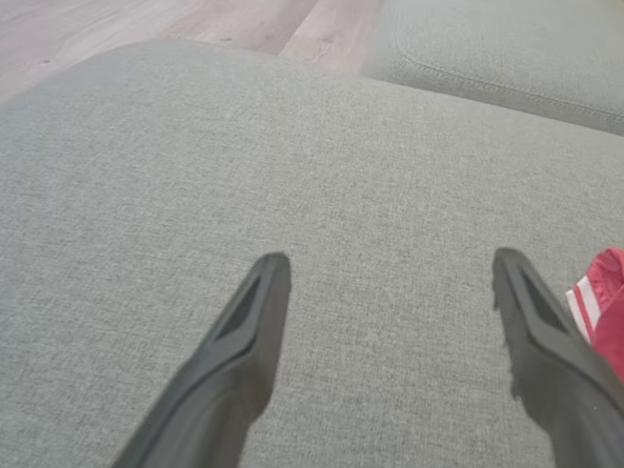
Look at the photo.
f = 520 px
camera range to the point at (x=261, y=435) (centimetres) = 19.0
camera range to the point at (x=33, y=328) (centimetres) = 21.7
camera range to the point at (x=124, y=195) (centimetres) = 28.2
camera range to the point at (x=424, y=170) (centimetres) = 32.4
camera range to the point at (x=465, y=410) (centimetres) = 20.0
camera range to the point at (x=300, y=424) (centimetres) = 19.4
